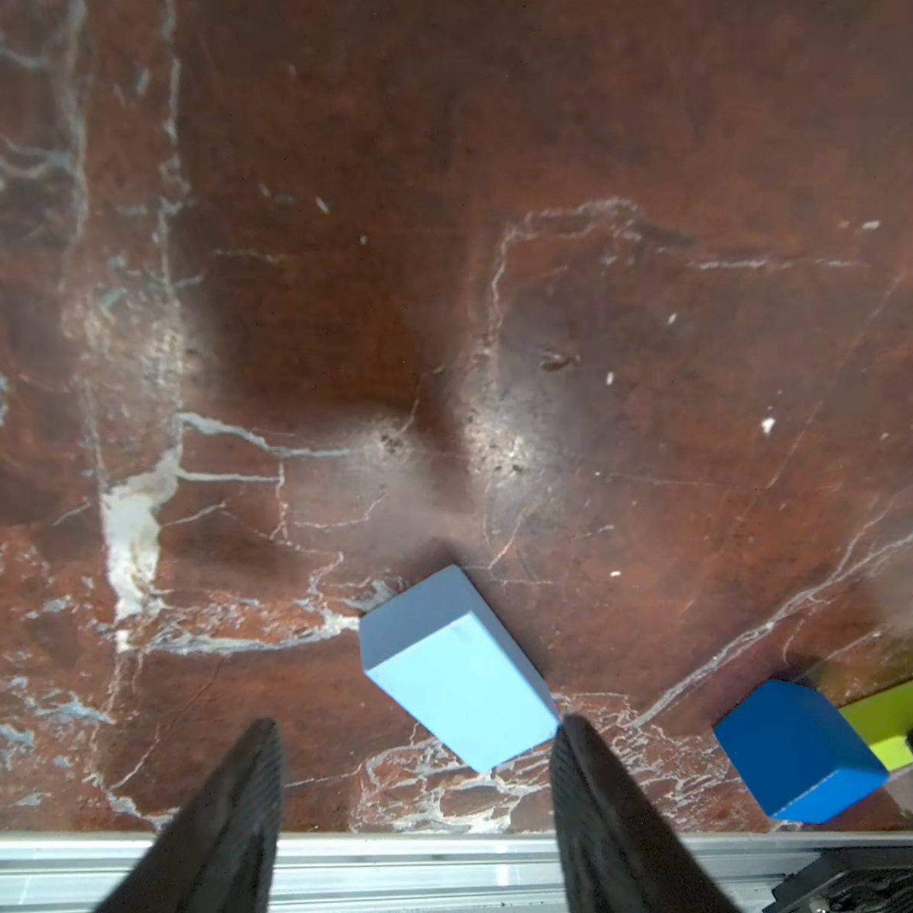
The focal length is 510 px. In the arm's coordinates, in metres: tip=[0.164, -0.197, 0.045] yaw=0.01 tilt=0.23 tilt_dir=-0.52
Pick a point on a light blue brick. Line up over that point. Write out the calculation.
Light blue brick: pixel (459, 672)
Going straight down, the gripper lands at: (396, 624)
Error right in the image: about 0.014 m
Error up in the image: about -0.013 m
Image right, in the arm's axes = (cos(yaw), sin(yaw)) = (cos(0.01), sin(0.01)) = (1.000, 0.010)
Image up, in the arm's axes = (-sin(yaw), cos(yaw)) = (-0.010, 1.000)
Move = error right * image right + error up * image up = 0.014 * (1.000, 0.010) + (-0.013) * (-0.010, 1.000) = (0.014, -0.013) m
Goal = tip + move = (0.164, -0.197) + (0.014, -0.013) = (0.178, -0.210) m
Length of the move = sqrt(0.014^2 + (-0.013)^2) = 0.019 m
Already lined up (within 0.02 m)? 0.019 < 0.02, so yes
